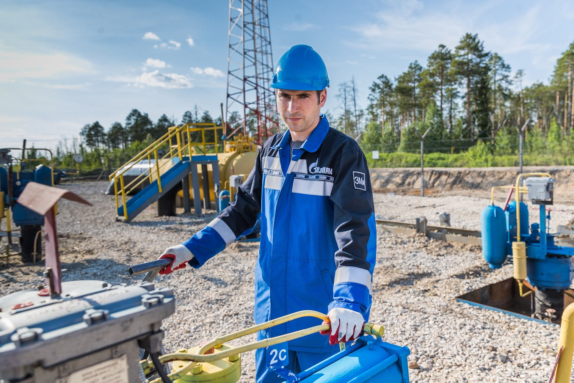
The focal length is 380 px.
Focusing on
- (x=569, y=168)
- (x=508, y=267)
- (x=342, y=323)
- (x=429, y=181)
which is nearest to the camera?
(x=342, y=323)

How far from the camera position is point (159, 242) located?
7855 millimetres

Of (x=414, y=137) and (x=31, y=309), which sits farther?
(x=414, y=137)

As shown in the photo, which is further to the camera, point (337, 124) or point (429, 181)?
point (337, 124)

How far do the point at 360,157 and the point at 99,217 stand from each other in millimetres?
11686

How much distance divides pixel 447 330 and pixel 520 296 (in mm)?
2190

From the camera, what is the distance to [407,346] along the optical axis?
134 inches

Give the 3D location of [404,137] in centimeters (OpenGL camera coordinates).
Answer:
(1043, 475, -3353)

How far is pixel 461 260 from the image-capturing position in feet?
19.6

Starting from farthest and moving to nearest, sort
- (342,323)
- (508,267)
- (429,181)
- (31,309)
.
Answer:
1. (429,181)
2. (508,267)
3. (342,323)
4. (31,309)

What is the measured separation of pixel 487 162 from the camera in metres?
20.4

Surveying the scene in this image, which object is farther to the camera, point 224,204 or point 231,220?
point 224,204

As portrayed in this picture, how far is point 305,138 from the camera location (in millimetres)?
1971

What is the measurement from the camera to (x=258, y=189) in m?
2.16

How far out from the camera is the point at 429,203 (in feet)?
41.2

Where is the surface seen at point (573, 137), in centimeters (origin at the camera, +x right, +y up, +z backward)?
(1743, 326, -2300)

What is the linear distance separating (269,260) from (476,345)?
2507 mm

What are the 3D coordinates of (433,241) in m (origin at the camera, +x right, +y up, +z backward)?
(2.72, -0.93, -7.03)

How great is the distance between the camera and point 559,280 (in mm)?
4371

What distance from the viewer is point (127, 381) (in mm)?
901

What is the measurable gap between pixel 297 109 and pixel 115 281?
4.71 m

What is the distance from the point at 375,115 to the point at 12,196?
48956 mm

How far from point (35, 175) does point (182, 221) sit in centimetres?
435
